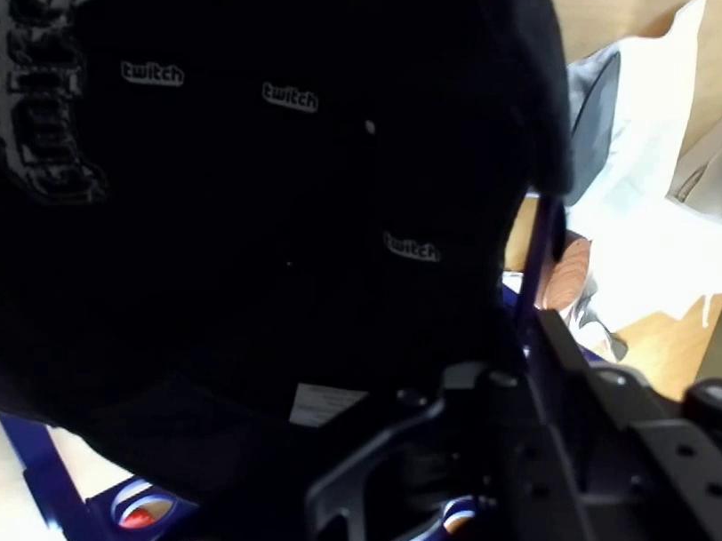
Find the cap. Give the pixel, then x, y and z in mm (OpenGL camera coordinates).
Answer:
(261, 172), at (-38, 38, -257)

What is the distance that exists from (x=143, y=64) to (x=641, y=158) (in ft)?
1.324

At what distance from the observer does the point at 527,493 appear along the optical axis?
86 mm

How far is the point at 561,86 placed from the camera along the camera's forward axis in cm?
13.5

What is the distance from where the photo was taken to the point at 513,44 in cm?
12.9

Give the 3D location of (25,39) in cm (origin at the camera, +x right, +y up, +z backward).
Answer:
(-10.2, 7.1, -20.8)

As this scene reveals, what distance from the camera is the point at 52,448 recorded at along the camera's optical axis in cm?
30.3

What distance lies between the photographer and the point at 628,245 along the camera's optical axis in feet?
1.788

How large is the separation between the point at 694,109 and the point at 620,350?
0.258 metres

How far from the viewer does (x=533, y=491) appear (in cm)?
8.7

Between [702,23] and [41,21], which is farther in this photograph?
[702,23]

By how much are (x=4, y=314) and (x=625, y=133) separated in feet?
1.404

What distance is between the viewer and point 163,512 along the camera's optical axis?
0.930 ft

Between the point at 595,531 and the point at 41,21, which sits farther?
the point at 41,21

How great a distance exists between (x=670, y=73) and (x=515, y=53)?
41.8cm

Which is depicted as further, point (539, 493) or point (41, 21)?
point (41, 21)

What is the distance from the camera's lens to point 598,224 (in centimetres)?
50.6

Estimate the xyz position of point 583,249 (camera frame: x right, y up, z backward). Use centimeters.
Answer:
(17.6, 1.7, -50.3)
